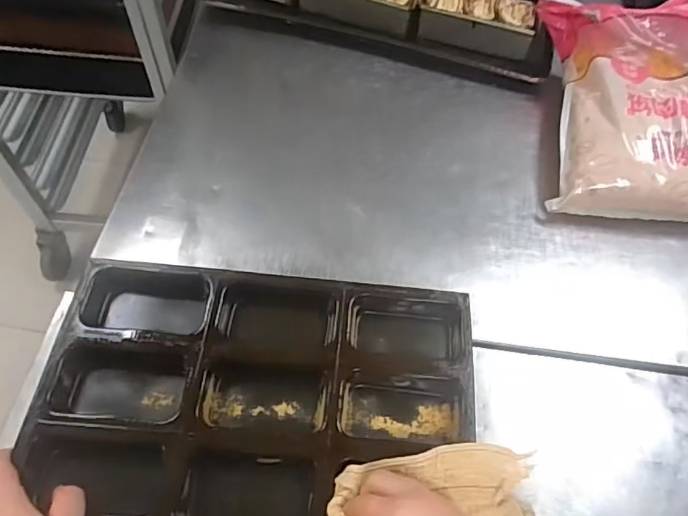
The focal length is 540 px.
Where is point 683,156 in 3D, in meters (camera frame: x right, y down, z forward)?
(0.435, -0.129, 0.668)

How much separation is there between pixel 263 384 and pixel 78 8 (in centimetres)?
111.5

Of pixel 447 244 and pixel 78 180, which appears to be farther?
pixel 78 180

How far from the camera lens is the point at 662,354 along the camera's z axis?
2.036 ft

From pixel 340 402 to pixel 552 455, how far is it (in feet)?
0.824

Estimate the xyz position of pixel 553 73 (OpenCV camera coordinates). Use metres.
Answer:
(0.332, -0.292, 0.845)

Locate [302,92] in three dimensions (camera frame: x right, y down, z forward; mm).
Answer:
(-60, -246, 820)

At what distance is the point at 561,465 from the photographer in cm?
55.8

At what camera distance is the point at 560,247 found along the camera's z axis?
27.51 inches

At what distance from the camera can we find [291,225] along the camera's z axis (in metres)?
0.698

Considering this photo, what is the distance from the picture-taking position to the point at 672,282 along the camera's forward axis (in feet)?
2.197

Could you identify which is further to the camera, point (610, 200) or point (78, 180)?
point (78, 180)

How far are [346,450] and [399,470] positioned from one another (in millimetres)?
52

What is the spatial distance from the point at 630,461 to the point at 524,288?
0.753ft

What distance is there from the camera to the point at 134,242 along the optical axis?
67.5cm

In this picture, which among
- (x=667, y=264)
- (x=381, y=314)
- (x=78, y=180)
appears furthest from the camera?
(x=78, y=180)

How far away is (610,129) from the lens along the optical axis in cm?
69.2

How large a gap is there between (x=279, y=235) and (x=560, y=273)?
0.366 meters

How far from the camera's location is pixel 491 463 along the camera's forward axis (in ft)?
1.525

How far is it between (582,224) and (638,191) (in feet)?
0.264

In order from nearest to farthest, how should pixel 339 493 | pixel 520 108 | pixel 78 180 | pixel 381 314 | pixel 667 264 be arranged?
pixel 339 493 → pixel 381 314 → pixel 667 264 → pixel 520 108 → pixel 78 180

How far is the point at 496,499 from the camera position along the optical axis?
17.96 inches

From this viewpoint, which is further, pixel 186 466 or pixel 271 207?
pixel 271 207
